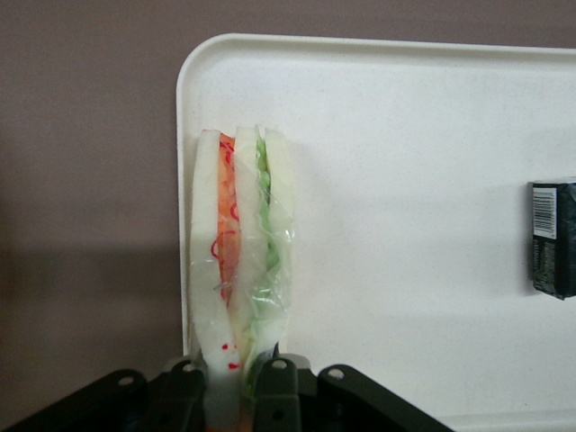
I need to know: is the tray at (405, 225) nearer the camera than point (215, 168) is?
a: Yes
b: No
b
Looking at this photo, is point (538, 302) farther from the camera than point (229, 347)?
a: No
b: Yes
b
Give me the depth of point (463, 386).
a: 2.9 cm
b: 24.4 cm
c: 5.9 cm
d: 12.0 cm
b
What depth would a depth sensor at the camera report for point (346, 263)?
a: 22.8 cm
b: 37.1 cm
a
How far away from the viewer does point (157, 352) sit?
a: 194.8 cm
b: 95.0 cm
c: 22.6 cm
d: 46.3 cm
c
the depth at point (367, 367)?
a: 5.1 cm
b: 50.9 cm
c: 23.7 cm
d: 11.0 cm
c
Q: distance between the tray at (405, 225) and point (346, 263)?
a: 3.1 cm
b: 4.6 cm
b
